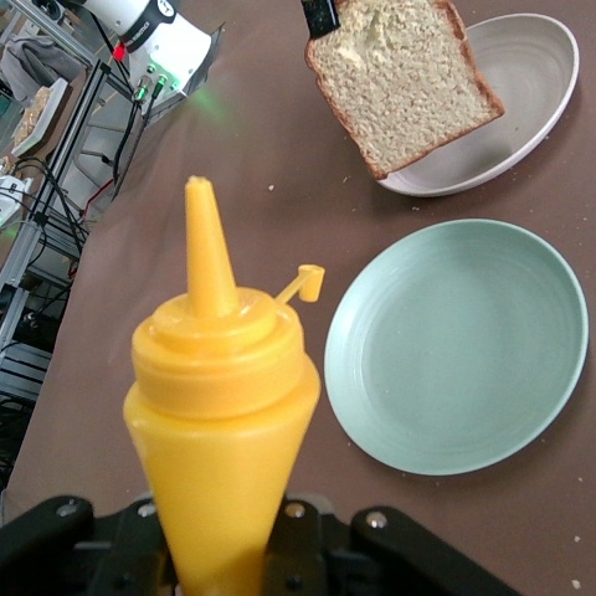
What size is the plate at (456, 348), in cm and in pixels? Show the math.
True size: about 19.5 cm
Edges: (358, 445), (554, 249)
Size in pixels = sqrt((554 - 358)^2 + (445 - 249)^2) = 277 px
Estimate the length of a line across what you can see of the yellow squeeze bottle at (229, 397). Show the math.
True size: about 3.8 cm
Edges: (134, 368), (308, 421)
Size in pixels = sqrt((308 - 134)^2 + (421 - 368)^2) = 182 px
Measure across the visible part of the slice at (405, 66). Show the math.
True size: about 11.5 cm
Edges: (332, 106), (464, 35)
Size in pixels = sqrt((464 - 332)^2 + (106 - 35)^2) = 150 px
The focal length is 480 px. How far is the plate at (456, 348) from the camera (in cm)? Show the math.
Distance = focal length * true size / size in pixels = 480 * 19.5 / 277 = 33.8 cm
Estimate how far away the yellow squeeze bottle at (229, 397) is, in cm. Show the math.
Distance = focal length * true size / size in pixels = 480 * 3.8 / 182 = 10.0 cm
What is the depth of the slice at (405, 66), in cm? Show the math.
Distance = focal length * true size / size in pixels = 480 * 11.5 / 150 = 36.8 cm
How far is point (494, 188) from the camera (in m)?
0.407
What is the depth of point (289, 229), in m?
0.572
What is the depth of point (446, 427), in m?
0.341
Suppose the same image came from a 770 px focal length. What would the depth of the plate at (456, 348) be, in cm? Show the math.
Distance = focal length * true size / size in pixels = 770 * 19.5 / 277 = 54.2 cm
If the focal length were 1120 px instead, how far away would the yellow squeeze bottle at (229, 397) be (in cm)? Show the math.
Distance = focal length * true size / size in pixels = 1120 * 3.8 / 182 = 23.4 cm
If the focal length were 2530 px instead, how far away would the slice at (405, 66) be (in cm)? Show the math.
Distance = focal length * true size / size in pixels = 2530 * 11.5 / 150 = 194.0 cm
